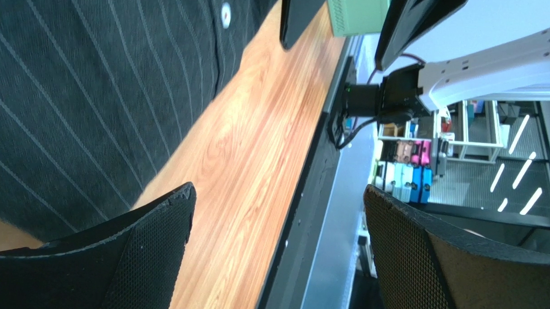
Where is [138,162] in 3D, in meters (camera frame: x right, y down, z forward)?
(-0.072, 0.004, 0.156)

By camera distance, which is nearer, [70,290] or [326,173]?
[70,290]

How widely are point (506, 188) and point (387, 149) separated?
60.73 inches

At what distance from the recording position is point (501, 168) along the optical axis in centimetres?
373.0

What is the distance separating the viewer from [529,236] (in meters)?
3.41

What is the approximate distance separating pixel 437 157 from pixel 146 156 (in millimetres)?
4409

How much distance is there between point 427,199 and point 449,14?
404.1 centimetres

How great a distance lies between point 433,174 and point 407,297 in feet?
14.50

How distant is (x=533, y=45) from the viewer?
0.35 metres

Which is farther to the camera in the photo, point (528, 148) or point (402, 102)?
point (528, 148)

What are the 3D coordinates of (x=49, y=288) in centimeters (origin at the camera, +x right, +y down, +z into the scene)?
(-4.3, 2.6, 5.6)

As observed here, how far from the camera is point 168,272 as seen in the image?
0.372 ft

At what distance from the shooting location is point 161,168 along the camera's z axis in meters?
0.18

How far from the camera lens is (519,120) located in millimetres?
3795

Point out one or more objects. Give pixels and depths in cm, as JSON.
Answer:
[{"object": "shirt", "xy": [89, 91], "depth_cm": 12.1}]

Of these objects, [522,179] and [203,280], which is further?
[522,179]

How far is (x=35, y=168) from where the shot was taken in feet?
0.36

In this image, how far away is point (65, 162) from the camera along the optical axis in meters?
0.12
